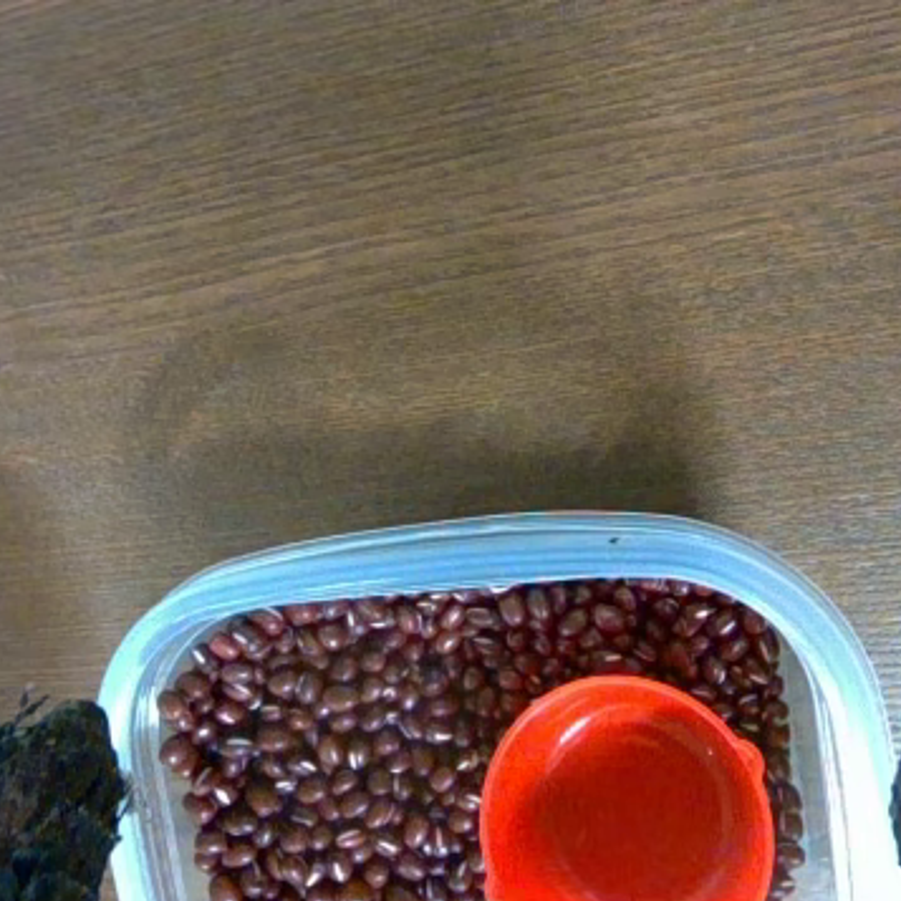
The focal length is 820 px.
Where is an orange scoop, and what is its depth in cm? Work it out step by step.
Pixel: (622, 798)
Opposite edges: (483, 792), (765, 792)
Size in pixels = 765 - 483 = 282 px
Physical size ≈ 5.7 cm
Depth = focal length * physical size / size in pixels = 820 * 5.7 / 282 = 16.6 cm
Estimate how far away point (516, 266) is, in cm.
22.4
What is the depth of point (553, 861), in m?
0.17
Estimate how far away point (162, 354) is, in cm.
24.8
